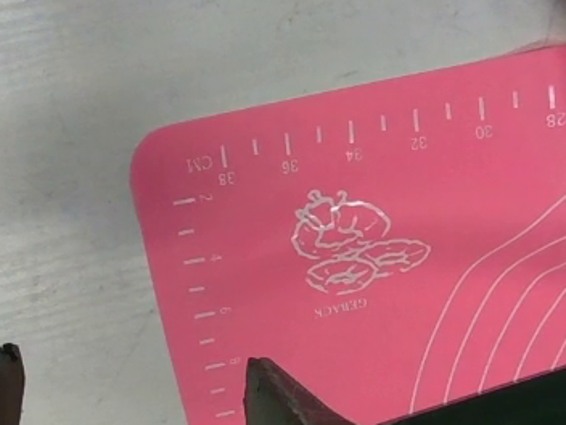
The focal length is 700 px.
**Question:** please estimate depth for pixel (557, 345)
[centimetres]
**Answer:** Roughly 25.5 centimetres.

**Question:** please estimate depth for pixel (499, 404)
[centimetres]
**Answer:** Roughly 25.7 centimetres.

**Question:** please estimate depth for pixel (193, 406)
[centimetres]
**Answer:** Roughly 22.9 centimetres.

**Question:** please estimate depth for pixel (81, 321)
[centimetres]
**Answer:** Roughly 21.0 centimetres.

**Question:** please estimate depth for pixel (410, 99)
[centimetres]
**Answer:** Roughly 21.5 centimetres.

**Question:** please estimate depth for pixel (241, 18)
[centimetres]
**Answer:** Roughly 19.7 centimetres.

